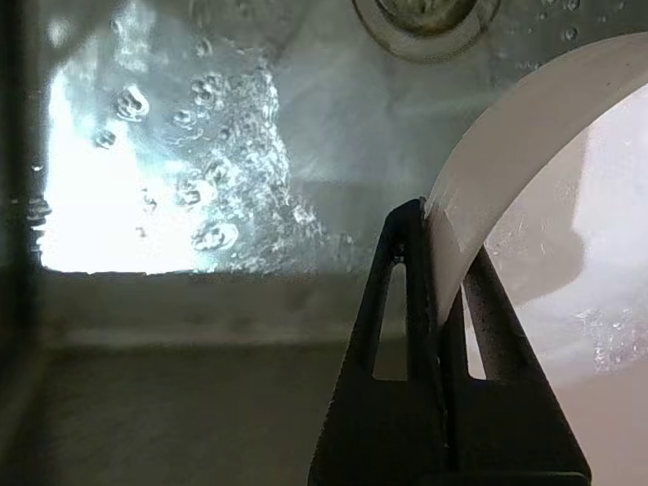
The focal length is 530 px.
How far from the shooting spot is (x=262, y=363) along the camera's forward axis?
0.365 metres

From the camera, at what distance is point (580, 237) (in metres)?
0.168

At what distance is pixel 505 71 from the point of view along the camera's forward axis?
39.2 centimetres

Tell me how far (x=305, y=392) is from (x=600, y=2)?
1.193ft

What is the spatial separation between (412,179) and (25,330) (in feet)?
0.911

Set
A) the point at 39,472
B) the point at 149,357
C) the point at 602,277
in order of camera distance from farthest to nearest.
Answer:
1. the point at 149,357
2. the point at 39,472
3. the point at 602,277

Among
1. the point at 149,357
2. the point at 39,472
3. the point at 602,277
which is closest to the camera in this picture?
the point at 602,277

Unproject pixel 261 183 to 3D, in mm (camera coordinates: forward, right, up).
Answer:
(370, -42, 41)

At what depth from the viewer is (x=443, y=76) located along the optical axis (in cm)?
38.4

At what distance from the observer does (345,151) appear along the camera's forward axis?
1.246ft

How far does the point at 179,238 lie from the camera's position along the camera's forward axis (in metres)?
0.366

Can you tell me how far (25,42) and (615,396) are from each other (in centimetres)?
34.6

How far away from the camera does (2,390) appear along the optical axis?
303 millimetres

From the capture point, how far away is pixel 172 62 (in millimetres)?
337

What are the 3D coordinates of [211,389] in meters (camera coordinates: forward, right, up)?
(0.336, -0.069, -0.091)

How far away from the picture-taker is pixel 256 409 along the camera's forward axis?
1.049 feet

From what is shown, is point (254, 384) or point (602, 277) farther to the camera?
point (254, 384)

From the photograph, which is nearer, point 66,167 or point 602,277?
point 602,277

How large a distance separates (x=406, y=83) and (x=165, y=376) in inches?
10.09

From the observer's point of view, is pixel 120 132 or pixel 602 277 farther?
pixel 120 132

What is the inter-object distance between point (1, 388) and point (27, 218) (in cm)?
10.3

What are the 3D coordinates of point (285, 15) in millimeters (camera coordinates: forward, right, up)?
(346, -24, 147)

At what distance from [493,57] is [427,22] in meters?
0.059
